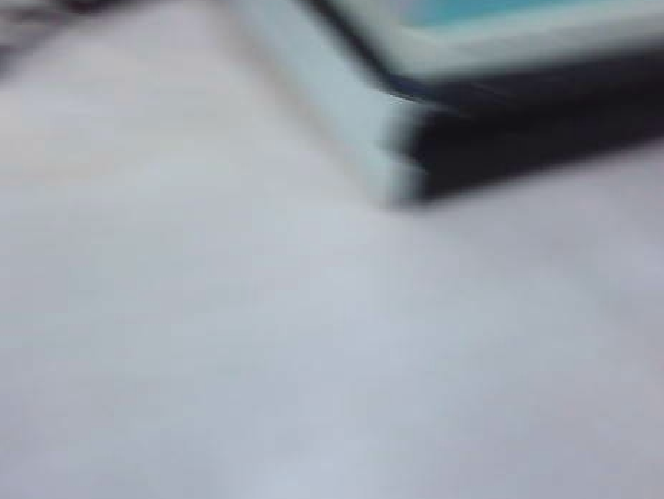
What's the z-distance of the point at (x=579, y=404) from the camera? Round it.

Somewhere near 27cm.

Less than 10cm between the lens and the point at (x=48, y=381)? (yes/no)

no

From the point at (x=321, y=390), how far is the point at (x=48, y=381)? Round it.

Roughly 10cm.

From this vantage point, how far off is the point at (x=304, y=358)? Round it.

Roughly 26cm.

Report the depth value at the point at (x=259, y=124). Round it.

The camera is 36cm from the point at (x=259, y=124).

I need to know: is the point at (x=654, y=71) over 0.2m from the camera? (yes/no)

yes

